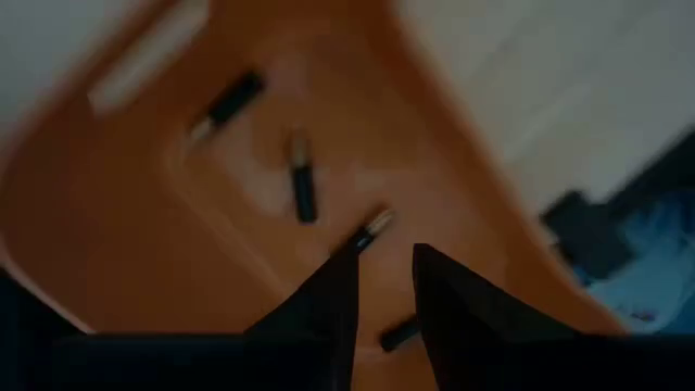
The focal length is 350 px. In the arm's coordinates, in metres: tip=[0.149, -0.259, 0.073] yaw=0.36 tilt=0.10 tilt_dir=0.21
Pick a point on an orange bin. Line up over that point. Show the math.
Orange bin: at (129, 239)
Spot straight below the gripper: (355, 181)
Error right in the image ≈ -0.099 m
Error up in the image ≈ -0.011 m
Image right, in the arm's axes = (cos(yaw), sin(yaw)) = (cos(0.36), sin(0.36)) = (0.936, 0.352)
Image up, in the arm's axes = (-sin(yaw), cos(yaw)) = (-0.352, 0.936)
Move = error right × image right + error up × image up = -0.099 × (0.936, 0.352) + (-0.011) × (-0.352, 0.936) = (-0.089, -0.045) m
New position = tip + move = (0.149, -0.259) + (-0.089, -0.045) = (0.060, -0.304) m
Length of the move = √((-0.089)² + (-0.045)²) = 0.100 m
Lined up to begin with (within 0.02 m)? 0.100 ≥ 0.02, so no
